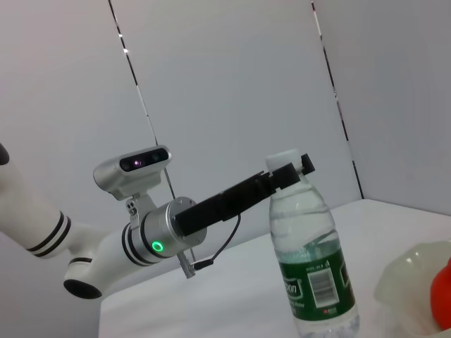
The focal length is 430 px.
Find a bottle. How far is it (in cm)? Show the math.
Pixel: (313, 275)
Edges: (276, 255), (339, 239)
Size in pixels = √((339 - 276)² + (255 - 239)²) = 65 px
Physical size ≈ 6.0 cm
Depth = focal length × physical size / size in pixels = 430 × 6.0 / 65 = 39.7 cm
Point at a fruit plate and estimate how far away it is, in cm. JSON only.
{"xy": [409, 282], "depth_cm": 47.4}
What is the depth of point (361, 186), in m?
0.963
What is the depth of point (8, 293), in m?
0.811
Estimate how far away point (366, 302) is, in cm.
53.5
